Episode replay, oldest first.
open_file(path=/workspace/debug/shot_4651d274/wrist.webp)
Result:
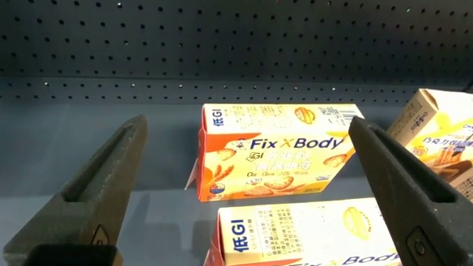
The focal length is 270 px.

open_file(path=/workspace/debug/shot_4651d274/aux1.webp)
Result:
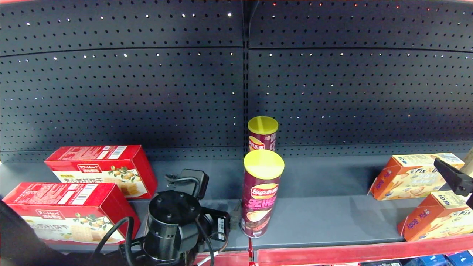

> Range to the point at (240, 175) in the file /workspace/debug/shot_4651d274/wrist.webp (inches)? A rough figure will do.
11 in from the camera.
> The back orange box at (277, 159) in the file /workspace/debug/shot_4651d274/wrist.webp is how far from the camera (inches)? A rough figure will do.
About 11 in from the camera.
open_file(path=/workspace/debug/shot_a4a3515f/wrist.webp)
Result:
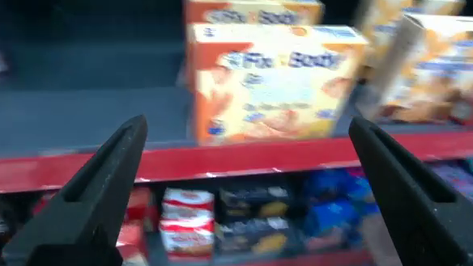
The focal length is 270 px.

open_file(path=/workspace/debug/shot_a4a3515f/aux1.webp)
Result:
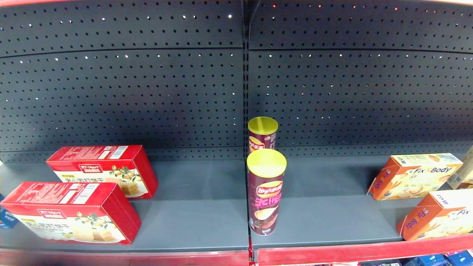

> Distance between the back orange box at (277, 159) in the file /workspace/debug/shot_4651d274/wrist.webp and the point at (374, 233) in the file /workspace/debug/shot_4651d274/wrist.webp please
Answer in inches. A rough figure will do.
It comes to 4 in.
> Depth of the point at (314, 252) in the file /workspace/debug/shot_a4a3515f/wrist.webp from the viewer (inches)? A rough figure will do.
It's roughly 29 in from the lens.
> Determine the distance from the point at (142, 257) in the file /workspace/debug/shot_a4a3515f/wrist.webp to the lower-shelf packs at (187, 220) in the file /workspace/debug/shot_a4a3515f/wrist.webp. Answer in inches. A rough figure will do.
Around 6 in, point to point.
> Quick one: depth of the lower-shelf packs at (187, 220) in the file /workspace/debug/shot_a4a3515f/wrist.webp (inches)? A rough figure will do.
Around 22 in.
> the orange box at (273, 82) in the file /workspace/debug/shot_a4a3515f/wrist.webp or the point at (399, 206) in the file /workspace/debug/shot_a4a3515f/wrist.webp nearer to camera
The point at (399, 206) in the file /workspace/debug/shot_a4a3515f/wrist.webp, it seems.
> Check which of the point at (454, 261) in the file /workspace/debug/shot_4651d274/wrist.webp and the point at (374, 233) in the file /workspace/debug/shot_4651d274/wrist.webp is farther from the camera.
Farther: the point at (374, 233) in the file /workspace/debug/shot_4651d274/wrist.webp
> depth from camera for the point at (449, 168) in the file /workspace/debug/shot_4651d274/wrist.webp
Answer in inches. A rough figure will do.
The point at (449, 168) in the file /workspace/debug/shot_4651d274/wrist.webp sits about 14 in away.
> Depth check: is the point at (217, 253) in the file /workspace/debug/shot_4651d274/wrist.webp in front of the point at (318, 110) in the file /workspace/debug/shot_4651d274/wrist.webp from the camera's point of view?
yes
